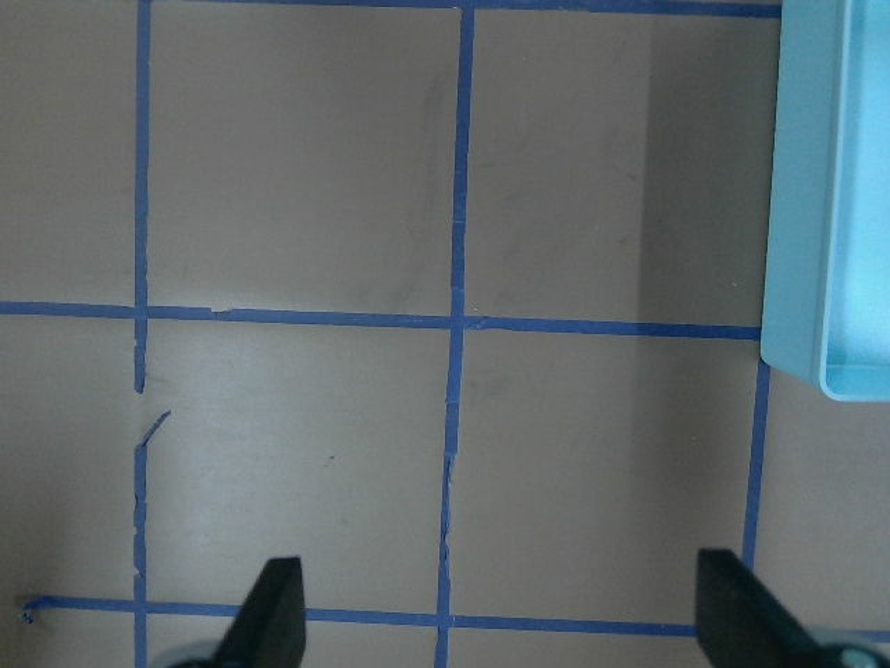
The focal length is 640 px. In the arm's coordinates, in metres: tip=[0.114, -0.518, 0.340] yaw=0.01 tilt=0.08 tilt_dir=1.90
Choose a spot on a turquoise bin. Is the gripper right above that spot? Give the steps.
Turquoise bin: at (826, 299)
Spot straight below the gripper: (476, 398)
Error right in the picture ≈ 0.217 m
Error up in the picture ≈ 0.072 m
Picture right, in the arm's axes = (cos(yaw), sin(yaw)) = (cos(0.01), sin(0.01)) = (1.000, 0.010)
Picture up, in the arm's axes = (-sin(yaw), cos(yaw)) = (-0.010, 1.000)
Move = error right · picture right + error up · picture up = 0.217 · (1.000, 0.010) + 0.072 · (-0.010, 1.000) = (0.216, 0.074) m
Goal = tip + move = (0.114, -0.518) + (0.216, 0.074) = (0.330, -0.444) m
Length of the move = √(0.216² + 0.074²) = 0.228 m
Lined up (within 0.02 m)? 0.228 ≥ 0.02, so no
